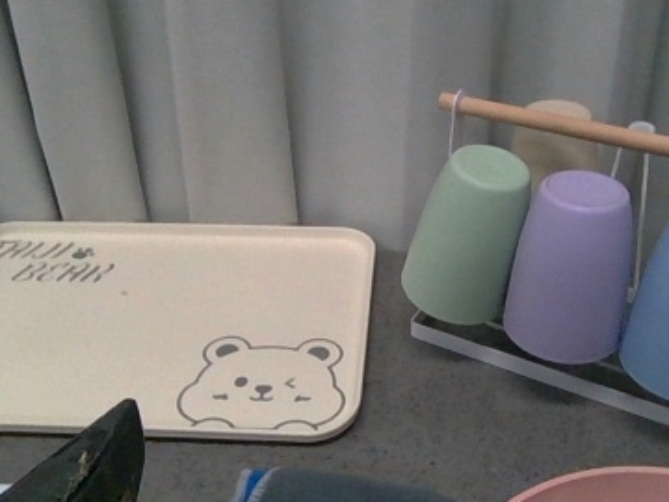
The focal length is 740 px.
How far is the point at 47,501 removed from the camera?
0.079 meters

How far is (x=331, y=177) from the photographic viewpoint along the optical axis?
2.280 ft

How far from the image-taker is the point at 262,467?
471 mm

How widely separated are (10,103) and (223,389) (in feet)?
1.096

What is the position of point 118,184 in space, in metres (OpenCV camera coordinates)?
(-0.203, -0.062, 0.705)

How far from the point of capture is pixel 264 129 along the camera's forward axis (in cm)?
65.7

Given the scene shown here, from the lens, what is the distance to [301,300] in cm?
62.6

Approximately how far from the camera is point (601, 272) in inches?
17.07

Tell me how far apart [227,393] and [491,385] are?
18.9 centimetres

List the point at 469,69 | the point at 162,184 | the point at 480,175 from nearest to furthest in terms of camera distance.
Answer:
the point at 480,175
the point at 469,69
the point at 162,184

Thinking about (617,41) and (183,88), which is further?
(183,88)

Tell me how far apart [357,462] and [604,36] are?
0.380 m

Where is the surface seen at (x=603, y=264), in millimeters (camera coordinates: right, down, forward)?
(159, 8, 431)

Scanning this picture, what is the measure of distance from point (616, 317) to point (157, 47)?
0.436 meters

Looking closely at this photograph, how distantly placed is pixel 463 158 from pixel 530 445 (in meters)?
0.193

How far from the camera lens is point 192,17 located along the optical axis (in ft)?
1.938

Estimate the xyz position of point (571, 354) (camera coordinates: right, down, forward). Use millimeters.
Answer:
(150, 65, 461)

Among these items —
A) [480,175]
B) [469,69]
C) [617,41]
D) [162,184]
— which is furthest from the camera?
[162,184]

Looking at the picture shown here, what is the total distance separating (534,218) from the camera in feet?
1.465

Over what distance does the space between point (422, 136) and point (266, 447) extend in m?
0.298

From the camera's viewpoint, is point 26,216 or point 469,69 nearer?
point 469,69

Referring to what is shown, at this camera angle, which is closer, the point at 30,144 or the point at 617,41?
the point at 617,41

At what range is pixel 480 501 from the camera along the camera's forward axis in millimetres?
440
